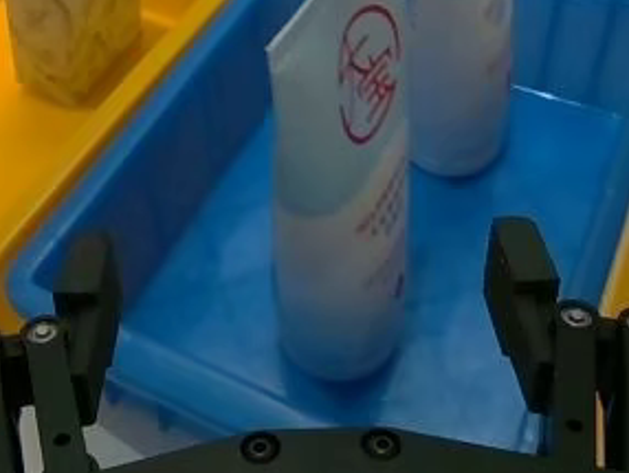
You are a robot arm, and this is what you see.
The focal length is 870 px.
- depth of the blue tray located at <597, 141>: 39.6 cm.
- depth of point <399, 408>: 32.6 cm.
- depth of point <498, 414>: 32.6 cm.
